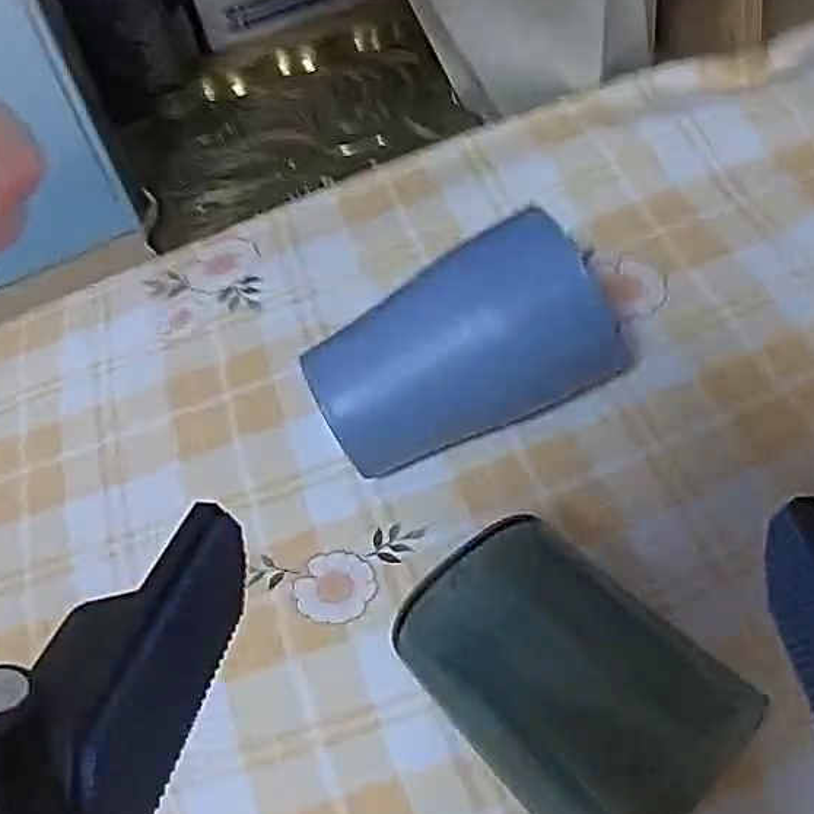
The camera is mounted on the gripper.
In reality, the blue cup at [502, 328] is 6.2 centimetres wide.
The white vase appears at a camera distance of 44.0 centimetres.
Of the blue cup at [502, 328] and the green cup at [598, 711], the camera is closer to the green cup.
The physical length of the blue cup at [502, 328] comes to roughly 10.4 centimetres.
